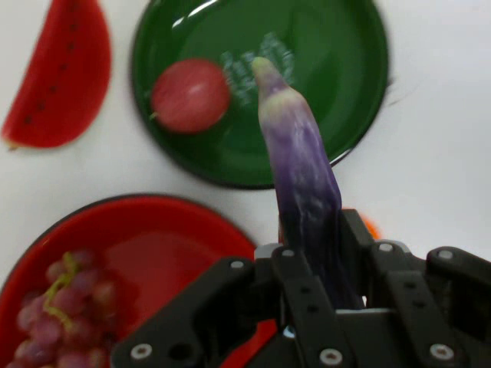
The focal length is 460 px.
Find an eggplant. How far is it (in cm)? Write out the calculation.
Position in the image: (301, 176)
Edge pixels: (276, 189), (334, 177)
Span in pixels = sqrt((334 - 276)^2 + (189 - 177)^2) = 59 px
Actual span: about 2.5 cm
Depth = focal length * actual span / span in pixels = 460 * 2.5 / 59 = 19.5 cm
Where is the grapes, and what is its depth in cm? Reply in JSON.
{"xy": [65, 321], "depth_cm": 34.1}
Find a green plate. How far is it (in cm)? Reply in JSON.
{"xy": [337, 92], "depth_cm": 41.1}
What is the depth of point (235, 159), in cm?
41.0
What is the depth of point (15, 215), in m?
0.426
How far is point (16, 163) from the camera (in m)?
0.434
